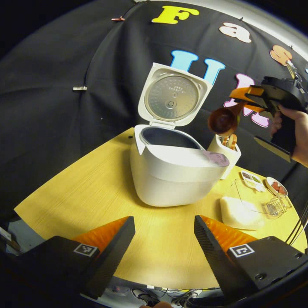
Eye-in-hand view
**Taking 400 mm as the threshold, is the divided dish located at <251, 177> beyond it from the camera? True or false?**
True

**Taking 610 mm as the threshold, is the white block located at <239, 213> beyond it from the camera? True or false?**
False

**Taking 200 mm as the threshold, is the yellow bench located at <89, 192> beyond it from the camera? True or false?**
True

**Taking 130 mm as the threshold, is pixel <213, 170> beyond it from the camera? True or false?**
True

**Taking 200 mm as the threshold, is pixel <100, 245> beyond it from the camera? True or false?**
False

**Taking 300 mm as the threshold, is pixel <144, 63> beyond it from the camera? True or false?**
True

